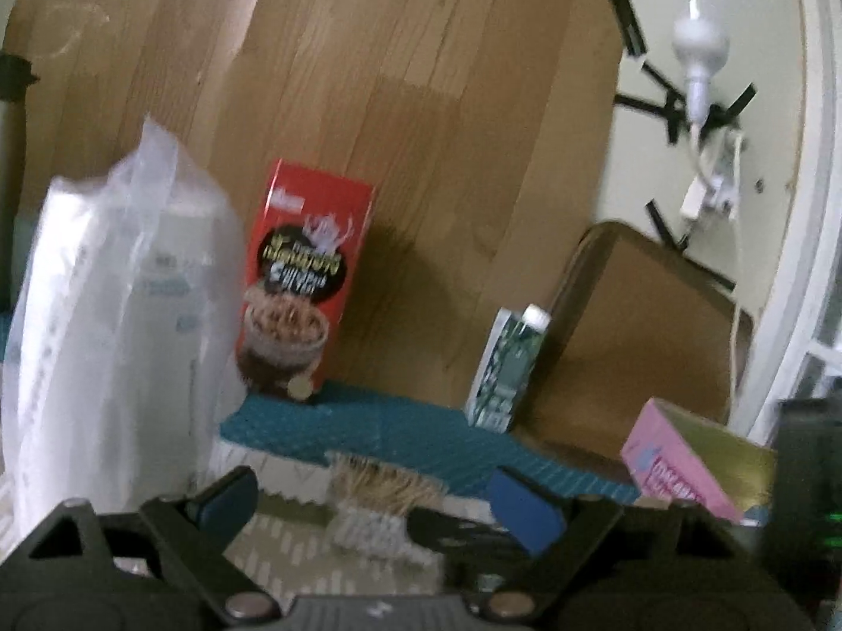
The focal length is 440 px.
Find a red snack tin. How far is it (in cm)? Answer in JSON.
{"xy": [304, 276], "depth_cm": 32.8}
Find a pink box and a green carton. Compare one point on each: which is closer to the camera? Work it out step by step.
Pink box: pixel (672, 460), depth ≈ 32.2 cm
Green carton: pixel (512, 365), depth ≈ 41.8 cm
Depths: 32.2 < 41.8
Answer: pink box
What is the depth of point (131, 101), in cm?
34.9
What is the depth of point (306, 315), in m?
0.338
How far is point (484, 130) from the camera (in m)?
0.391
